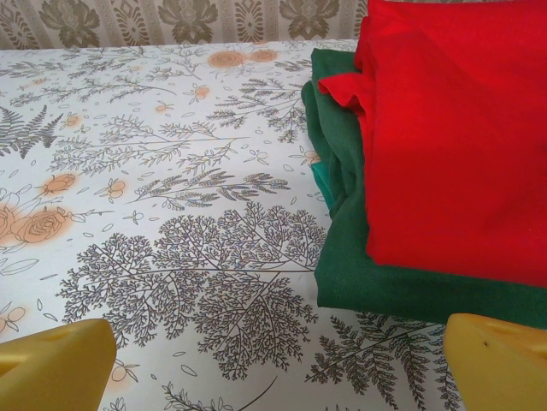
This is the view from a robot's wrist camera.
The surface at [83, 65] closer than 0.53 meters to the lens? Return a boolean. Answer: true
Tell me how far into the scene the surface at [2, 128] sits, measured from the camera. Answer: About 29.0 centimeters.
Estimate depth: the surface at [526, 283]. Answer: 11.7 centimeters from the camera.
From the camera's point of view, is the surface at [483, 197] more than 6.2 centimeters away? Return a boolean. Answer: true
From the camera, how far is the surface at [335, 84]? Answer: Its depth is about 19.9 centimeters.
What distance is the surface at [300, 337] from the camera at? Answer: Somewhere near 16.5 centimeters.
